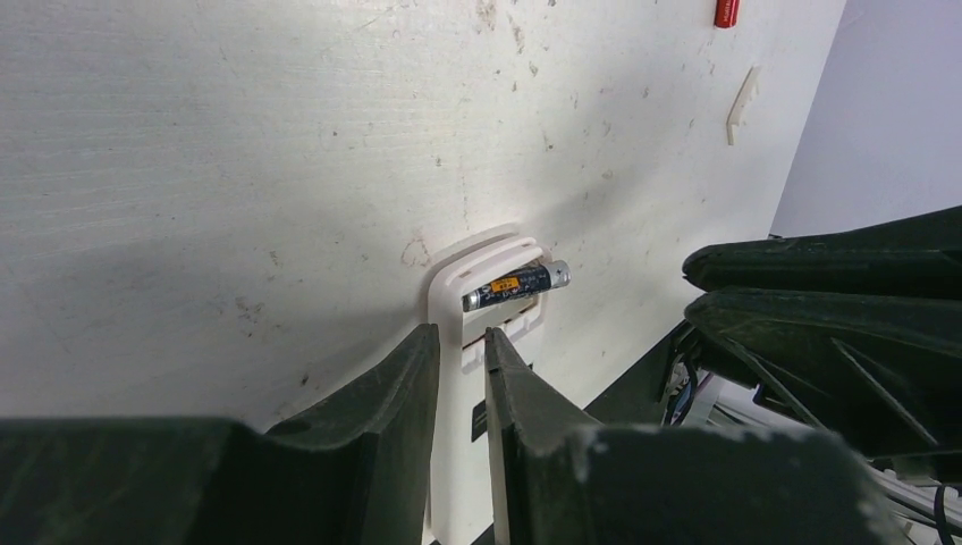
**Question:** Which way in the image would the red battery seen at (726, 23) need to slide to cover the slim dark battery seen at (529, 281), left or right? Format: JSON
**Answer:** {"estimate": "left"}

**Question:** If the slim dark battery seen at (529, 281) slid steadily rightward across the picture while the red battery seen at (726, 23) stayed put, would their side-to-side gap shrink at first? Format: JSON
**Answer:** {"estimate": "yes"}

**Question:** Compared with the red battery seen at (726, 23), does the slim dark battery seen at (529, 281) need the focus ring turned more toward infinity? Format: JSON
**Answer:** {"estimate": "no"}

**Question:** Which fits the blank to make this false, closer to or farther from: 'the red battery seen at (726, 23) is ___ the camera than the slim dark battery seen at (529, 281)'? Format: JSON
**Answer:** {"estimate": "closer to"}

